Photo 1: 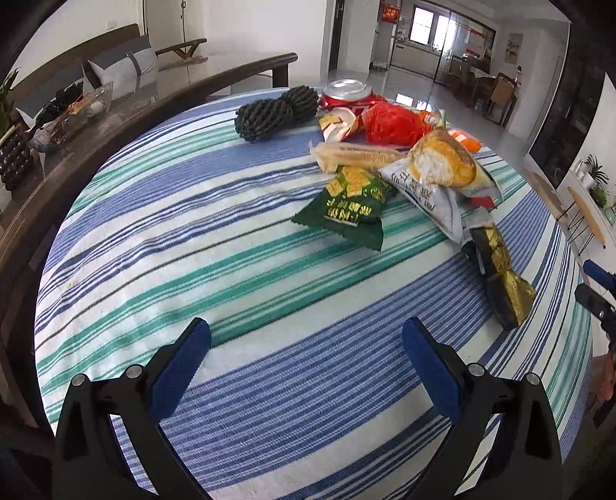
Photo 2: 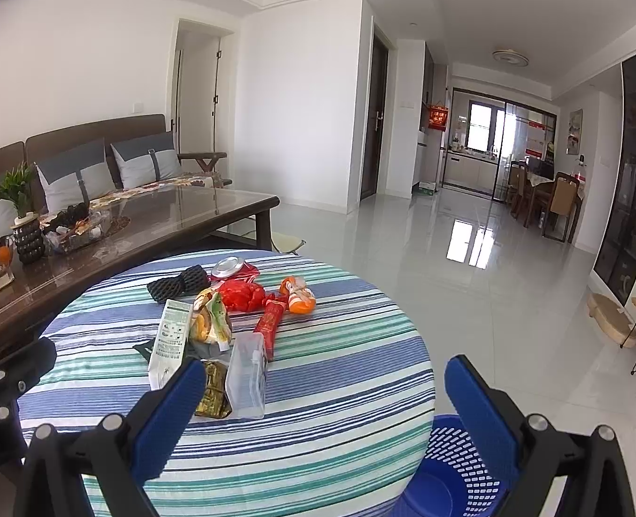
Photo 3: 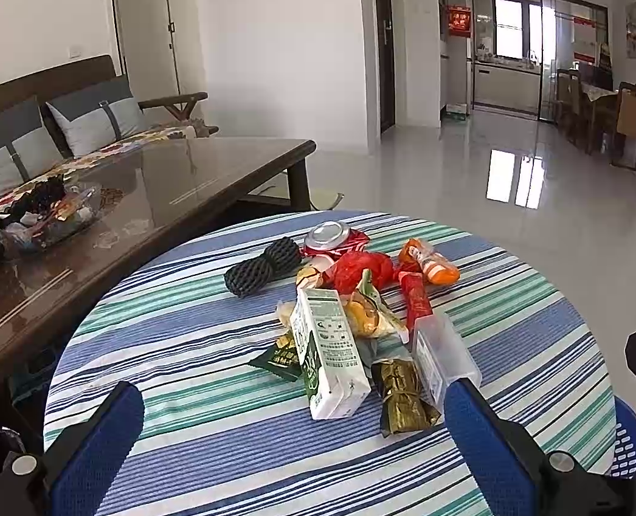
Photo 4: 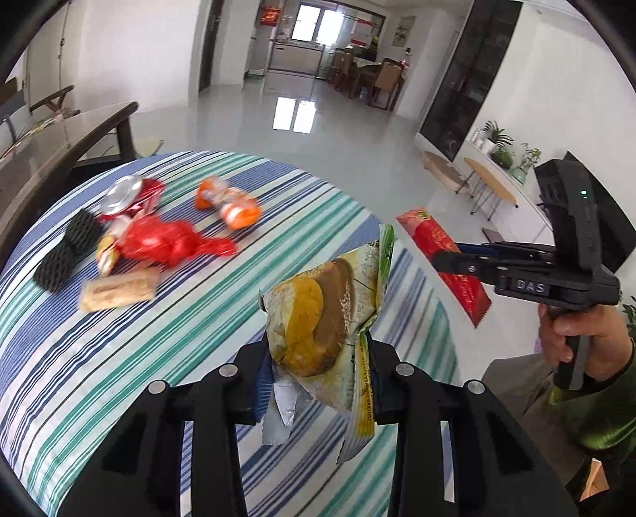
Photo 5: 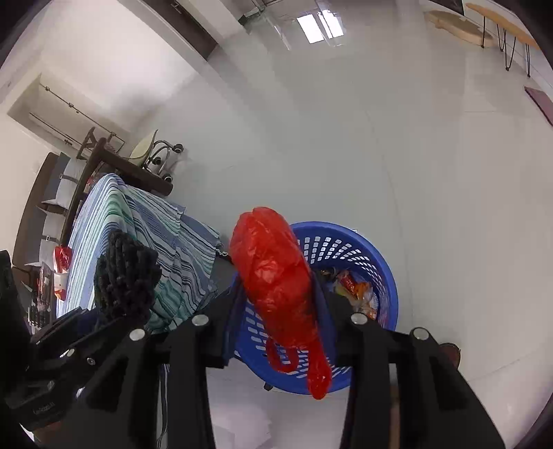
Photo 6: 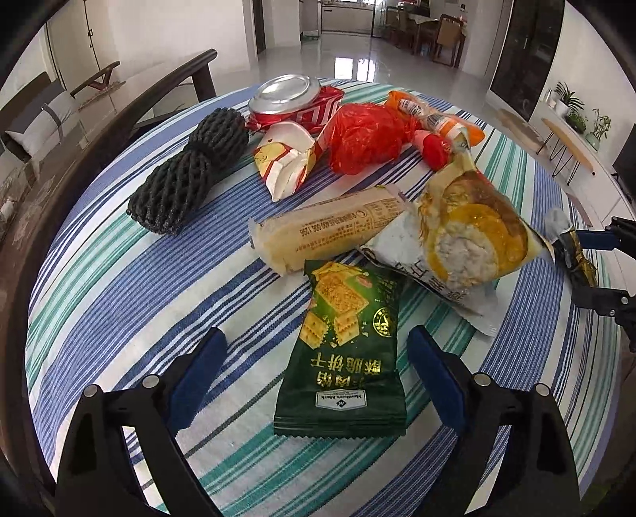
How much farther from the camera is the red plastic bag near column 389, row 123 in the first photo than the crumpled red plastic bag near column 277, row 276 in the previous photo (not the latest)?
11.2 cm
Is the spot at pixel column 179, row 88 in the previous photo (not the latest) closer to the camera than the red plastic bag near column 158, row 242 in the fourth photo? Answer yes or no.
no
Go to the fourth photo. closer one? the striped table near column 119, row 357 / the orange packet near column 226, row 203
the striped table
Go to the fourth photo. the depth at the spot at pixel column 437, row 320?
around 26.1 cm
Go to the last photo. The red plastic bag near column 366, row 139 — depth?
around 14.1 cm
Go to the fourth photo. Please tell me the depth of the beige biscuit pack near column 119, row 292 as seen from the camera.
around 17.2 cm
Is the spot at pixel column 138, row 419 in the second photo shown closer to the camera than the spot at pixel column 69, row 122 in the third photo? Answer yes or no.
yes
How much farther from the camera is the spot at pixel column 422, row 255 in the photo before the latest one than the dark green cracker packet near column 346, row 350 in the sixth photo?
32.8 cm
